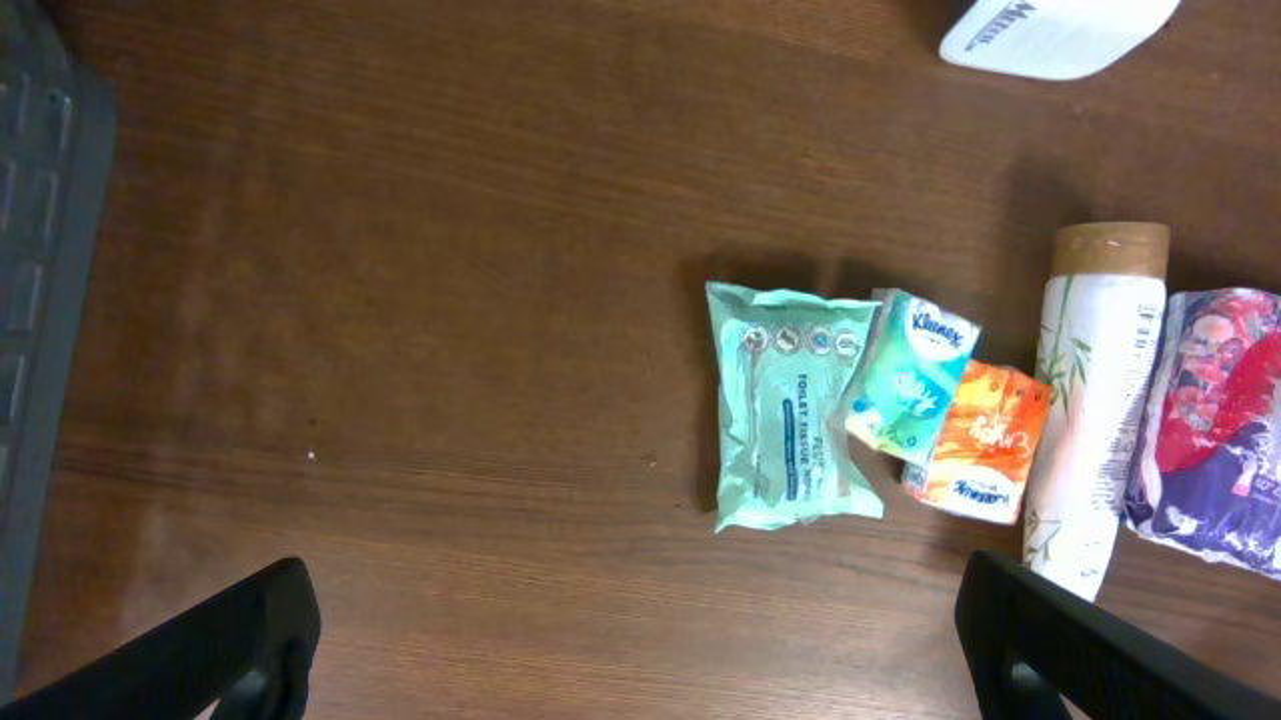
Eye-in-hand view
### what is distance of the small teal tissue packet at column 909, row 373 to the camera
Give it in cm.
Around 31.3 cm

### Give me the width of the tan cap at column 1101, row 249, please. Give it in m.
Around 0.025 m

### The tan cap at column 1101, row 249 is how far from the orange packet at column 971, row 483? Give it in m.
Around 0.129 m

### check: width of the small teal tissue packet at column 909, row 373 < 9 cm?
Yep

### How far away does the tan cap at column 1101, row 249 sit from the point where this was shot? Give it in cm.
Around 31.1 cm

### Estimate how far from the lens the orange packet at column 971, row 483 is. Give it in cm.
Around 32.5 cm

